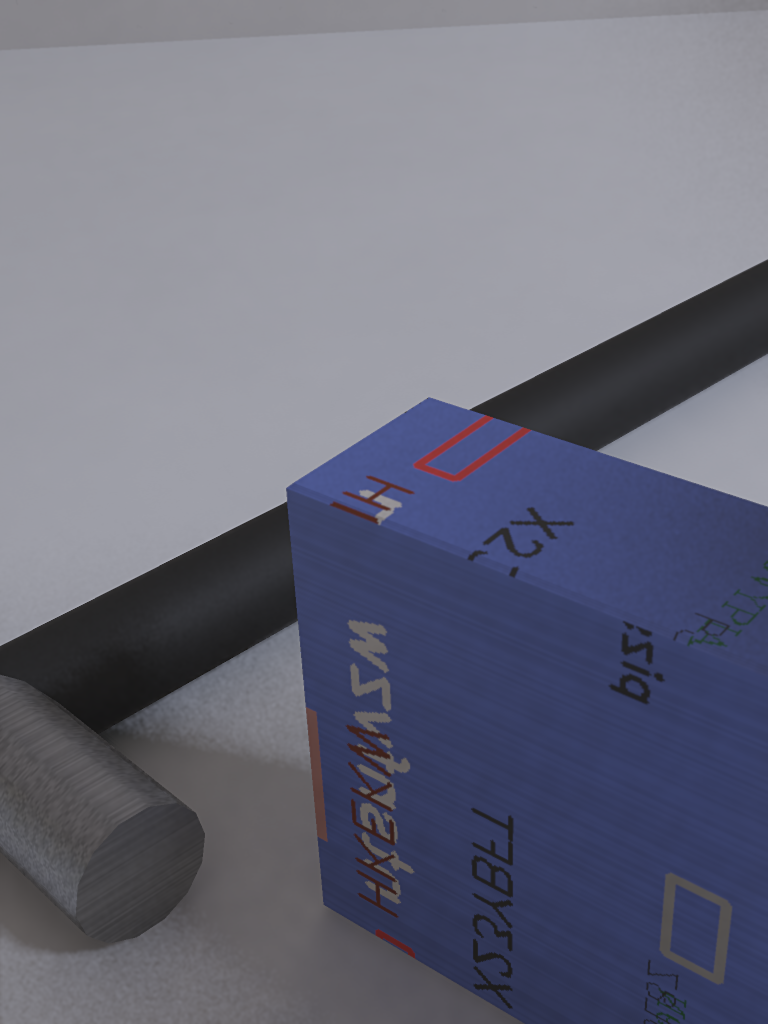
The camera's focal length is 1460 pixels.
The picture puts the surface at <443, 511> at a depth of 21 cm.
Relative to the camera, the surface at <220, 561> sits at a depth of 31 cm.
Relative to the camera, the surface at <41, 810> sits at a depth of 25 cm.
The picture puts the surface at <573, 805> at a depth of 20 cm.
The offset in depth of the surface at <314, 461> relative to the surface at <264, 589> is 8 cm.
In camera coordinates, the surface at <589, 659> has a depth of 19 cm.
Measured point to point, the surface at <589, 659> and the surface at <264, 589> are 13 cm apart.
A straight line from the surface at <41, 810> to the surface at <220, 561> would be 8 cm long.
